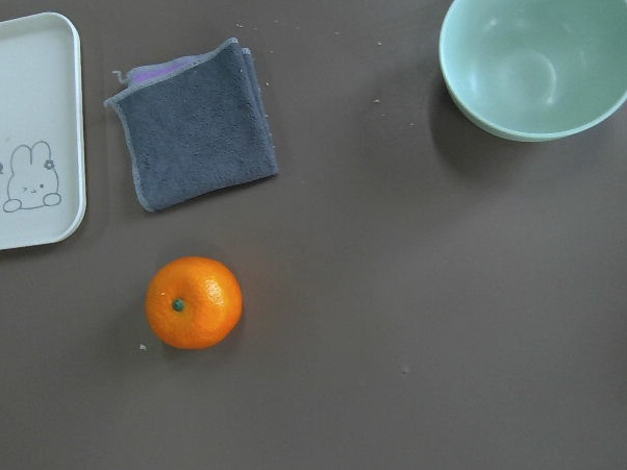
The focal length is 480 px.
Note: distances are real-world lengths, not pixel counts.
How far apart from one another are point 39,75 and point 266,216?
0.268 m

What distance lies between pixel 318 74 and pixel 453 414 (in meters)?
0.296

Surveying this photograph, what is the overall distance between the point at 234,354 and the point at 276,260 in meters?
0.085

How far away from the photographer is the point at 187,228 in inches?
16.45

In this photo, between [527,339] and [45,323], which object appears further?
[45,323]

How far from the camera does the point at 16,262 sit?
0.442 meters

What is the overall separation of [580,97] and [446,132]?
99 millimetres

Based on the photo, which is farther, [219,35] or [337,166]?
[219,35]

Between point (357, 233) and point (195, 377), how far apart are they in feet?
0.587

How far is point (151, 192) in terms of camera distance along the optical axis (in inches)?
16.20

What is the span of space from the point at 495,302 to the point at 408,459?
0.135m

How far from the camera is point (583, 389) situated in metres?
0.350

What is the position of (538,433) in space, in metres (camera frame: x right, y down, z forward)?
(0.164, 0.144, 0.352)

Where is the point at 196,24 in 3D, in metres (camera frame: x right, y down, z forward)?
(-0.108, -0.193, 0.440)

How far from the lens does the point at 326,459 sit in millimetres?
374

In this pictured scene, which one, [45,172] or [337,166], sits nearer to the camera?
[337,166]

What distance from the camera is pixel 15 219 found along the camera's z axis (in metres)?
0.446

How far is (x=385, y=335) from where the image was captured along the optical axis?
378 millimetres

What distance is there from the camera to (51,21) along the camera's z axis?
18.16 inches

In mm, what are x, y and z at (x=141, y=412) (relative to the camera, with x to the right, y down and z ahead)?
(-144, 148, 404)

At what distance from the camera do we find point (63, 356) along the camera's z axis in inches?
16.63
